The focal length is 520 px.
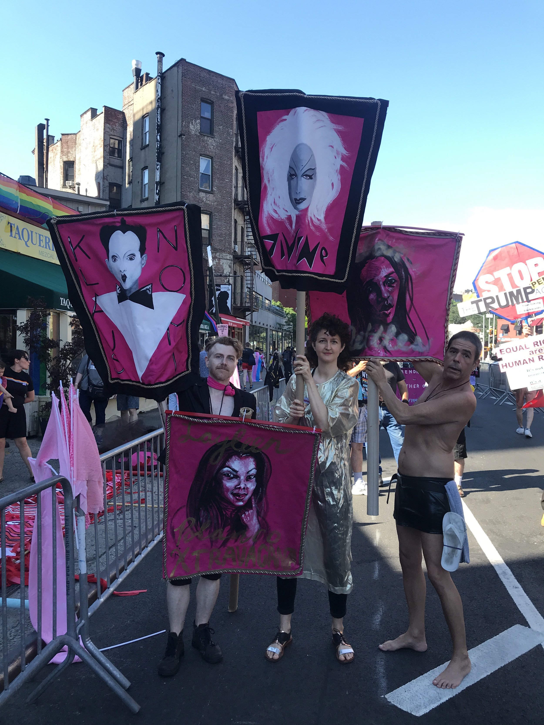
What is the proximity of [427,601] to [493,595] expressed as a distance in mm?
537

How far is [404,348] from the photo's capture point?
3523 millimetres

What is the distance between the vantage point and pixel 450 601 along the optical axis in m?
3.08

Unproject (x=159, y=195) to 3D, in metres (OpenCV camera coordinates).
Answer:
(-6.86, -10.18, 31.91)

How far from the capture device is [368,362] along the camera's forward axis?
3330 millimetres

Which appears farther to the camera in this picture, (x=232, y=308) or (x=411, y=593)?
(x=232, y=308)

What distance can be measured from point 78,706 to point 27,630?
0.86 metres

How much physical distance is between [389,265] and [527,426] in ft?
34.0

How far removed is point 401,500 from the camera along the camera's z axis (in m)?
3.36

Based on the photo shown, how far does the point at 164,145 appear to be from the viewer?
3216cm

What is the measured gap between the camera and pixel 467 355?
10.7 ft

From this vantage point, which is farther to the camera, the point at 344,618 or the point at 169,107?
the point at 169,107

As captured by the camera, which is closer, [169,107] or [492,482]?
[492,482]

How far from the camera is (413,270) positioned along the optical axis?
3.53m

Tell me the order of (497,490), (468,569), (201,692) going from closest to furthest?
(201,692) → (468,569) → (497,490)

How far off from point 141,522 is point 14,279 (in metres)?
7.18

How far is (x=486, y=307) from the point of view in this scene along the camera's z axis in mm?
6605

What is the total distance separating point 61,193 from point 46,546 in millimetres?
26186

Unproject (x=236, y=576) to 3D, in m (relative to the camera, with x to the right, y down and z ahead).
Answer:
(-0.25, 1.52, 3.72)

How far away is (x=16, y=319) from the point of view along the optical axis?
10891 millimetres

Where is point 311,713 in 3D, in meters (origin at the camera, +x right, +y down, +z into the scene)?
(0.21, 1.85, 2.76)

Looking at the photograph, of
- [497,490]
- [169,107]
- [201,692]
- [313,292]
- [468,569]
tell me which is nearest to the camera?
[201,692]

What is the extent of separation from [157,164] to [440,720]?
33479mm
